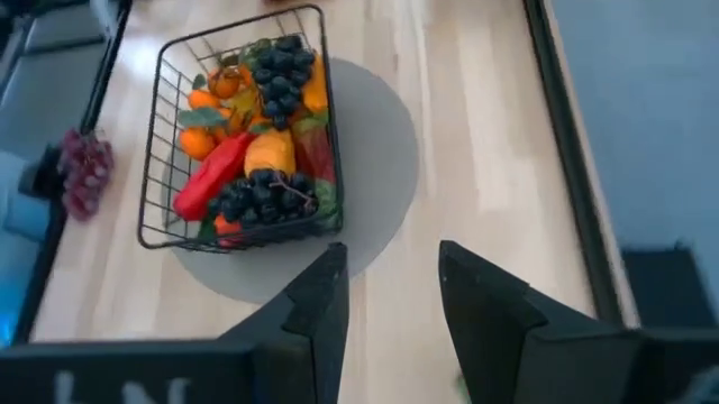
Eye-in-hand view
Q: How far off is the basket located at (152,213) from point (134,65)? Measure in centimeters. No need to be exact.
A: It's about 31 cm.
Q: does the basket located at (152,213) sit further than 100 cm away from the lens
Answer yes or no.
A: No.
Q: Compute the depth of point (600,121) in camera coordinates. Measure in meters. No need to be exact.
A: 1.26 m.
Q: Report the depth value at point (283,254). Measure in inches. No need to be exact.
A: 18 in.
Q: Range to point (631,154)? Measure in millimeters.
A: About 1200 mm from the camera.
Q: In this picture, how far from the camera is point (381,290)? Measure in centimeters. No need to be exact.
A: It's roughly 43 cm from the lens.
